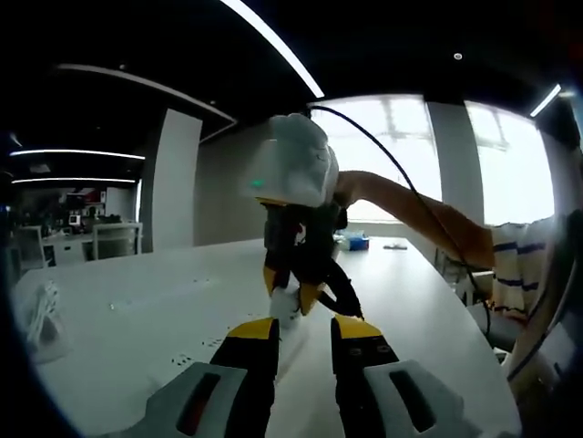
the charger near (284, 305) depth value (inches) ... 8.3
the spot at (189, 151) observed depth (inches) ... 94.5
larger camera distance the spot at (304, 76) or the spot at (172, 179) ... spot at (172, 179)
range to the spot at (282, 372) (inches) ... 6.5
camera range gap the spot at (460, 191) over the spot at (283, 168) (inches) ... 60.3
the spot at (276, 151) depth value (inches) ... 5.3
